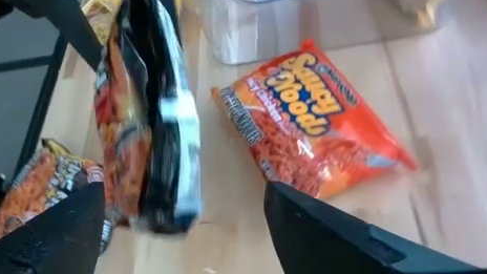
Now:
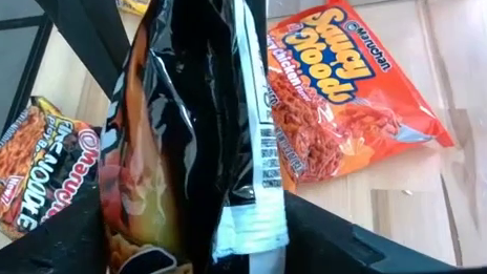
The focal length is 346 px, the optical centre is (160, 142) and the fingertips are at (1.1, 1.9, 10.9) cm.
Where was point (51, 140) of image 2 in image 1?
[62, 178]
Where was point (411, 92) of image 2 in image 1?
[376, 123]
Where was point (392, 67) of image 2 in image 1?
[358, 102]
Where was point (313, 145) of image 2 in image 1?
[295, 173]
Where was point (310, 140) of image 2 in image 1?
[292, 169]
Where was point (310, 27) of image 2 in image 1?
[287, 70]
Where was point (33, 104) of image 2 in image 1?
[43, 146]
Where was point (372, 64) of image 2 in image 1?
[341, 100]
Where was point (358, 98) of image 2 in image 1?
[332, 130]
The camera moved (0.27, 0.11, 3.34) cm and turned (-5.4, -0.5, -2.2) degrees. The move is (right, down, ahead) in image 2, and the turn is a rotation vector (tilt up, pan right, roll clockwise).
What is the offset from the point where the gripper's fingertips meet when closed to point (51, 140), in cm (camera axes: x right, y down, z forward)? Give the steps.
Same point in image 1: (62, 178)
Lens distortion: small
Corrected for the turn = (62, 178) rotated by (5.4, 0.5, 2.2) degrees = (65, 142)
Parallax in x = 65 − 51 = 14 px
Pixels from centre = 65 − 160 = -95 px
Depth = (focal length × move right − pixels from centre × move ahead) / parallax = (346 × 0.27 − (-95) × 3.34) / 14 = (93.42 − (-317.3)) / 14 = 410.72 / 14 = 29.3 cm
Right of the camera = (x − centre x) × depth / focal length = (51 − 160) × 29.3 / 346 = -9.2 cm
Down from the camera = (y − centre y) × depth / focal length = (140 − 142) × 29.3 / 346 = -0.2 cm
From the fingertips = (right, down, depth) − fingertips = (-9.2, -0.2, 29.3) − (1.1, 1.9, 10.9) = (-10.3, -2.1, 18.4) cm
Between the fingers? no
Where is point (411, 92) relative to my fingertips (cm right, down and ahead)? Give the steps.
Same point in image 1: (376, 123)
Lens distortion: small
Corrected for the turn = (376, 123) rotated by (5.4, 0.5, 2.2) degrees = (383, 98)
Parallax in x = 383 − 411 = -28 px
Pixels from centre = 383 − 160 = 223 px
Depth = (focal length × move right − pixels from centre × move ahead) / parallax = (346 × 0.27 − 223 × 3.34) / (-28) = (93.42 − 744.82) / (-28) = -651.4 / (-28) = 23.3 cm
Right of the camera ≈ 17.2 cm
Down from the camera ≈ -3.4 cm
From the fingertips = (right, down, depth) − fingertips = (17.2, -3.4, 23.3) − (1.1, 1.9, 10.9) = (16.1, -5.3, 12.4) cm
Between the fingers? no
